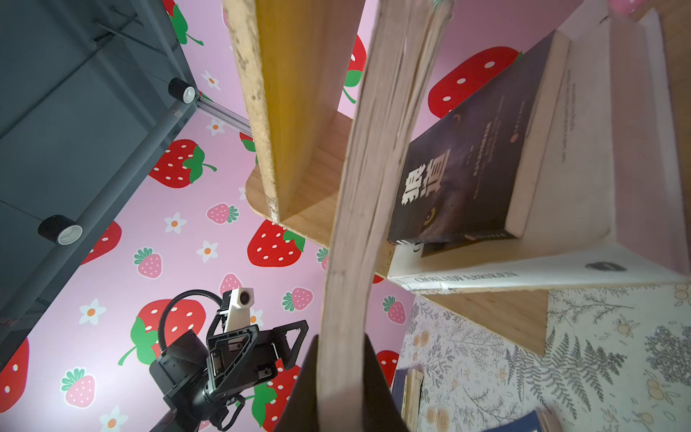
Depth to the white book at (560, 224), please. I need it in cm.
It's about 12.4 centimetres away.
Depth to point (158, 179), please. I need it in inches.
Around 31.1 inches.
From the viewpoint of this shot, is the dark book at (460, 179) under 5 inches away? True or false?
false
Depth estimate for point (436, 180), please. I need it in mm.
That's 254 millimetres.
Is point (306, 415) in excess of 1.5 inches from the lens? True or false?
true
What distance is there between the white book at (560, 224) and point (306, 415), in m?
My estimate is 0.143 metres.
